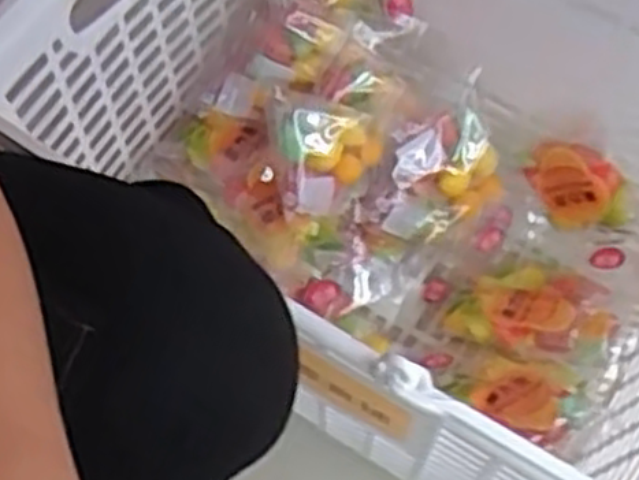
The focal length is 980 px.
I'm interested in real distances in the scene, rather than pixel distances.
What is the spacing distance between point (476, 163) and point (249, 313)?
337 millimetres

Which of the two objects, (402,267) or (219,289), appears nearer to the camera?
(219,289)

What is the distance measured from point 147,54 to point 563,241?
0.323 metres

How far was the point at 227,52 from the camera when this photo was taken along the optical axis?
0.736 m

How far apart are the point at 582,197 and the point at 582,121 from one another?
52mm

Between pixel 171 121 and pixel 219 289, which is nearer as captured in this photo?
pixel 219 289

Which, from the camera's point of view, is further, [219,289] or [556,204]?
[556,204]

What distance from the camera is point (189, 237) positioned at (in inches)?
14.74

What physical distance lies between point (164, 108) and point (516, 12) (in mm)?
251

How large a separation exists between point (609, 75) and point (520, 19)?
6.7 cm

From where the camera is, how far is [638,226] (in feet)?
2.245

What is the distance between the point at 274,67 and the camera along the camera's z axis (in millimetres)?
679

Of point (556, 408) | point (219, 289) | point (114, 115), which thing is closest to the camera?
point (219, 289)

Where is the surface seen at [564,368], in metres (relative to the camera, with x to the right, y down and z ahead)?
(0.159, 0.084, 0.648)

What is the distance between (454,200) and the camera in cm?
67.6

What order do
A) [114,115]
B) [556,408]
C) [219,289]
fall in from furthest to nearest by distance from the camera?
[114,115] → [556,408] → [219,289]

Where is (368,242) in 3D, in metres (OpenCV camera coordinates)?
(0.033, 0.002, 0.671)

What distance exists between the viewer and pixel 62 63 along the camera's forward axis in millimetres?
586

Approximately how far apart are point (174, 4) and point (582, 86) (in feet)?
0.897

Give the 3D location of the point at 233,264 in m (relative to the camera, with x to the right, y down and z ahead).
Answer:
(-0.033, 0.009, 0.371)

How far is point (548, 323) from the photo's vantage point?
0.647m

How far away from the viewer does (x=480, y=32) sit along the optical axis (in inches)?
26.34

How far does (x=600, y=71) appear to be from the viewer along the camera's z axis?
2.086ft
